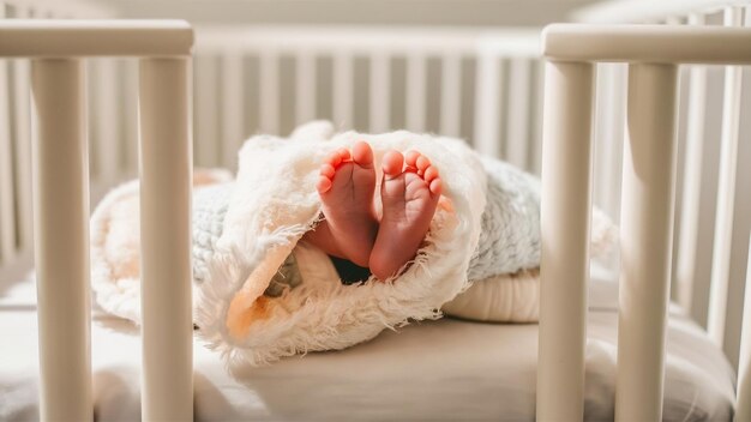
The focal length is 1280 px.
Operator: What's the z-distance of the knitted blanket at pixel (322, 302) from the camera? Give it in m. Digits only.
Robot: 0.971
